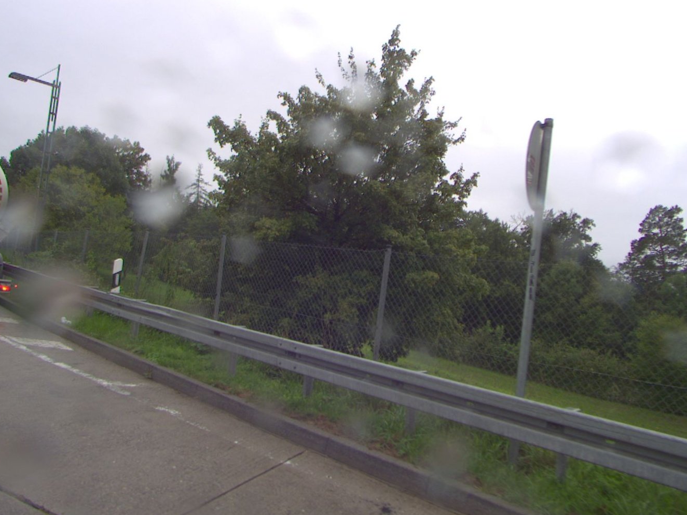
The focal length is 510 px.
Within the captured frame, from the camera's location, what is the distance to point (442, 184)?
47.8ft

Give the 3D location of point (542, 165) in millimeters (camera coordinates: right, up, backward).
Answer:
(1713, 763, -4515)

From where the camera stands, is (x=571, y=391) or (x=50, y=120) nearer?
(x=50, y=120)

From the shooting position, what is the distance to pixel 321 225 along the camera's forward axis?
15.1 meters

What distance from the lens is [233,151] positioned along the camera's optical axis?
1383cm

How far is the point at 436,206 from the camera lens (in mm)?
15177

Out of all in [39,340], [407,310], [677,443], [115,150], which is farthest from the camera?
[115,150]

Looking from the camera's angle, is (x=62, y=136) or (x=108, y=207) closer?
(x=108, y=207)

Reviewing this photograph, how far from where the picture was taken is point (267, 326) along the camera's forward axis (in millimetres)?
13683

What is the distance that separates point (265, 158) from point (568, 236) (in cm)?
6100

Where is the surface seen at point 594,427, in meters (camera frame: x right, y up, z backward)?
(14.05, -9.18, -28.83)

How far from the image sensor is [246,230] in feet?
43.9

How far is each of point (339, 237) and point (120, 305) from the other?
7119 mm

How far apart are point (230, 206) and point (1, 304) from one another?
625 centimetres

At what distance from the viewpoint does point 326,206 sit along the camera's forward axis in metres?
14.5

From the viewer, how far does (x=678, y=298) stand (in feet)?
180

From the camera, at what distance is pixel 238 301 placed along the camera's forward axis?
1439 centimetres

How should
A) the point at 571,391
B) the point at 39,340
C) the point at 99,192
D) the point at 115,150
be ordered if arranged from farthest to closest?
1. the point at 115,150
2. the point at 99,192
3. the point at 571,391
4. the point at 39,340

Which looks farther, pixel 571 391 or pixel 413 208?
pixel 571 391

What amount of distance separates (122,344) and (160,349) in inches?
35.0

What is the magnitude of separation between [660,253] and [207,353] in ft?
211

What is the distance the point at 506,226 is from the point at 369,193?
177 feet

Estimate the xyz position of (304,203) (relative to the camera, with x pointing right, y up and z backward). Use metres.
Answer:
(-1.08, 1.46, -14.33)
